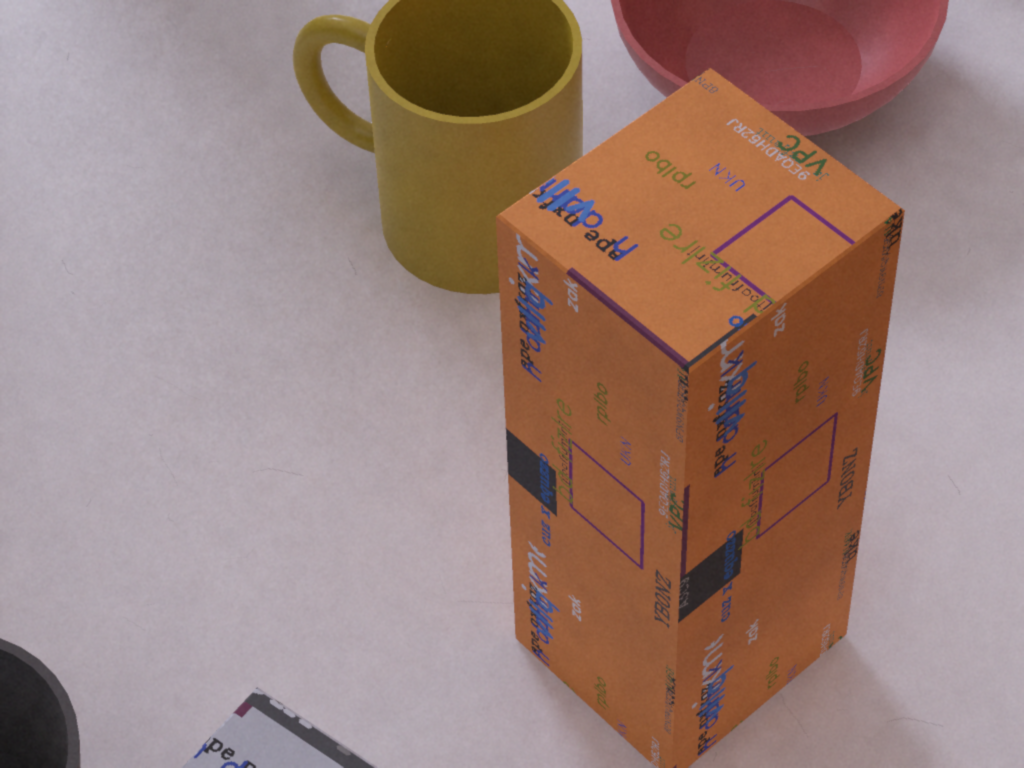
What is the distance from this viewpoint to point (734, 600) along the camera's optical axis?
74.7cm

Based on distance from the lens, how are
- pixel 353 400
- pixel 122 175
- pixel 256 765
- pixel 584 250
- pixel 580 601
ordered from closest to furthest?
1. pixel 256 765
2. pixel 584 250
3. pixel 580 601
4. pixel 353 400
5. pixel 122 175

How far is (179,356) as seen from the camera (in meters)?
0.905

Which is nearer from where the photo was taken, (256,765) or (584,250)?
(256,765)

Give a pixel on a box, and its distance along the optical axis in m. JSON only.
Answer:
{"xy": [691, 411], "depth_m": 0.653}

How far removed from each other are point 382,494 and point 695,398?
23.6 cm

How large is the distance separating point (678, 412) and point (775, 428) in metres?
0.049

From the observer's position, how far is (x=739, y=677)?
30.93 inches

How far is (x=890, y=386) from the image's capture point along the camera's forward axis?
0.889 m

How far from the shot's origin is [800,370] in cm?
68.4

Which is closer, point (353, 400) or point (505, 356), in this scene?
point (505, 356)

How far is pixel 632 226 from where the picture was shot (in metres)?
0.668

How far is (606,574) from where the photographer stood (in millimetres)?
747

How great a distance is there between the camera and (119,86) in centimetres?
98.6

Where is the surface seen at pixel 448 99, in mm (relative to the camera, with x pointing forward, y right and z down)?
(938, -23, -101)

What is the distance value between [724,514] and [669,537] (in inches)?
0.66

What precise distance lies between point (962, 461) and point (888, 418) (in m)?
0.029

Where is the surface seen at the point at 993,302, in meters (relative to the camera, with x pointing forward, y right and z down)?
(0.911, 0.167, -0.028)
